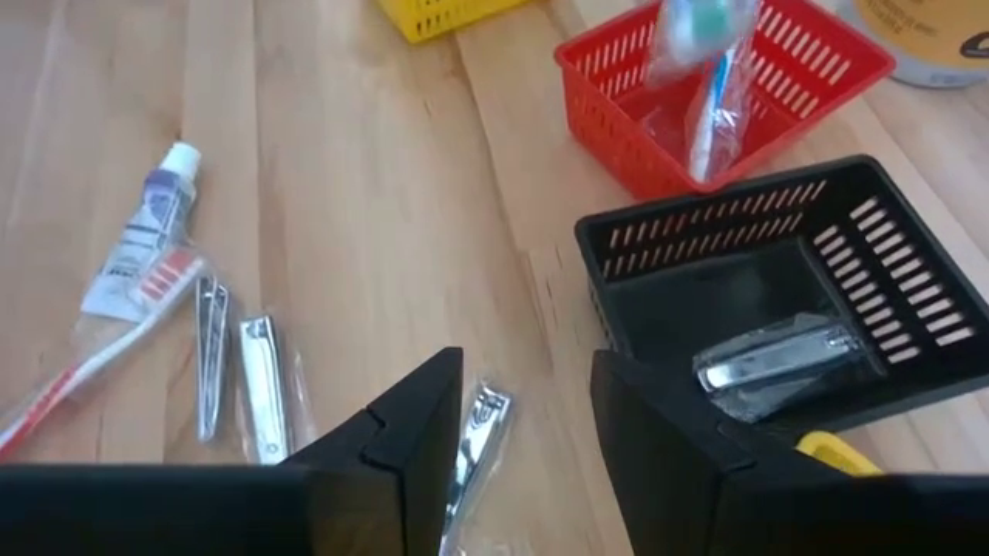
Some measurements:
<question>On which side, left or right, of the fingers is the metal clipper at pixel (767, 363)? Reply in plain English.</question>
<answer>To center on the metal clipper at pixel (767, 363), the arm must translate right.</answer>
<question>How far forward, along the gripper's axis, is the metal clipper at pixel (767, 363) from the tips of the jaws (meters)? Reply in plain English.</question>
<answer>Depth-wise, along the approach, the metal clipper at pixel (767, 363) lies in front of the fingers by 0.115 m.</answer>
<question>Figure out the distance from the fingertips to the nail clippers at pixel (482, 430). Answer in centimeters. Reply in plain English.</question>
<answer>The gap between the jaw tips and the nail clippers at pixel (482, 430) is about 12.9 cm.</answer>
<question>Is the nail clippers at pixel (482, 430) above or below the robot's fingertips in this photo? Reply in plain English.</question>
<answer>The nail clippers at pixel (482, 430) appears below the robot's fingertips in the photo.</answer>
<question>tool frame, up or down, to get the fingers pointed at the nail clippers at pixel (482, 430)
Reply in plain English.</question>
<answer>To aim directly at the nail clippers at pixel (482, 430), the end effector must shift, in its own frame, down.</answer>
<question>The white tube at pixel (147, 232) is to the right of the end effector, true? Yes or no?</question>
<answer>No</answer>
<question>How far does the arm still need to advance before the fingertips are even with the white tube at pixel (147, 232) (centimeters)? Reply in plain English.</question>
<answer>To be level with the white tube at pixel (147, 232), the gripper must still advance 16.0 cm.</answer>
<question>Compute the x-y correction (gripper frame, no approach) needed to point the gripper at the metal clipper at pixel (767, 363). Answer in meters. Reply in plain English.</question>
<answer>To center the metal clipper at pixel (767, 363) on the tool axis, the gripper moves 0.122 m to the right and 0.066 m down.</answer>
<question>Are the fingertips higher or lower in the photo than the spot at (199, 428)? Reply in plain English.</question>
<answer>The fingertips are higher in the photo.</answer>
